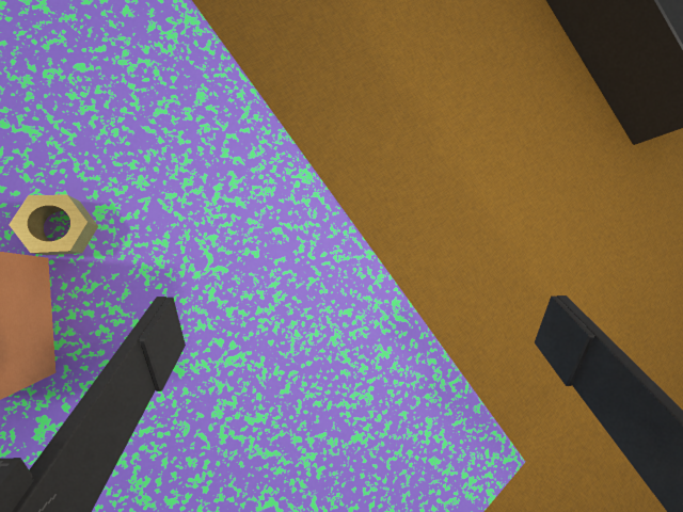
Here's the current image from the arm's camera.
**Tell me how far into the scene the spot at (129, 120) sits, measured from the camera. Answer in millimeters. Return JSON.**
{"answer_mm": 184}

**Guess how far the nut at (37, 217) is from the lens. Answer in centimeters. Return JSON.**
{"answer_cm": 16.3}

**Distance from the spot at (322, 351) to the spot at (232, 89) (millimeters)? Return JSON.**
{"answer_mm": 156}

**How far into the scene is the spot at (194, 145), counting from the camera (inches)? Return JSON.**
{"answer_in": 7.5}

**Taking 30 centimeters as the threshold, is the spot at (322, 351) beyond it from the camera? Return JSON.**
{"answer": false}

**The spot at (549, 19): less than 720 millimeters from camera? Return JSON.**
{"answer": false}

